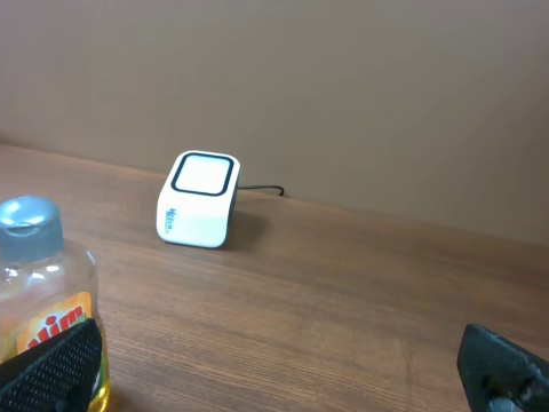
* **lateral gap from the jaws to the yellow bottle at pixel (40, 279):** left by 12.8 centimeters
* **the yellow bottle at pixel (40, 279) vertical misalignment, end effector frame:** down by 4.7 centimeters
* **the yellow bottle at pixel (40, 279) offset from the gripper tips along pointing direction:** 8.9 centimeters
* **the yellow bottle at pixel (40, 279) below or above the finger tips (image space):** above
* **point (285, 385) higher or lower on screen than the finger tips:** lower
